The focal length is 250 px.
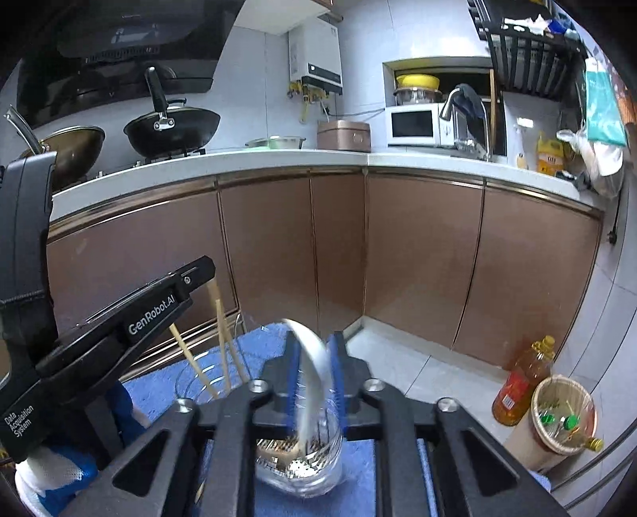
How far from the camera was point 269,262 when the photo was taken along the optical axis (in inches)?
25.57

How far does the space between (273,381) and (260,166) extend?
1.802ft

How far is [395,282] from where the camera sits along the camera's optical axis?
957 millimetres

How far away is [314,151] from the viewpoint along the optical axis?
2.094 ft

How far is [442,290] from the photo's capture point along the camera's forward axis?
81.2 centimetres

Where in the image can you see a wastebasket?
[565,414]

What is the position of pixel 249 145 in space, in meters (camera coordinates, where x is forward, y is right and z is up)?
(0.921, -0.284, 0.567)

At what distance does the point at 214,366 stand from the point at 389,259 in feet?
2.52

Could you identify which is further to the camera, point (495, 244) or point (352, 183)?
point (352, 183)

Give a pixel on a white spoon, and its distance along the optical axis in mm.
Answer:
(313, 378), 122 mm

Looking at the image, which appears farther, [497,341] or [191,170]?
[497,341]

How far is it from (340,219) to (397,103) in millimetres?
1012

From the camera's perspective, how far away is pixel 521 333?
0.61 meters

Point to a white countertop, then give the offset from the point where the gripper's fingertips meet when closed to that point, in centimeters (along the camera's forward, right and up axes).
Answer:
(279, 159), offset (43.3, -9.2, 33.1)

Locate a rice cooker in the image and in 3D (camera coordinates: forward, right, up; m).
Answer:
[342, 135], at (1.098, 0.141, 0.720)

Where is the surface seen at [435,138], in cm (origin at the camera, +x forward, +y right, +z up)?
(101.0, 62.5, 71.9)

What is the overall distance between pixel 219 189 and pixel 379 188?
59.6cm

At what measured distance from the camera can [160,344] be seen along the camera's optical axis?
460mm

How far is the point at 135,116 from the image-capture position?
0.61 metres

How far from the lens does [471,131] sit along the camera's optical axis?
84.1 cm

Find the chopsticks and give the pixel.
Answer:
[221, 338]

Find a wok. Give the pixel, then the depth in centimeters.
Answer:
[171,127], 48.5 centimeters

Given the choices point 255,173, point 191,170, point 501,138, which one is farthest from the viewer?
point 501,138
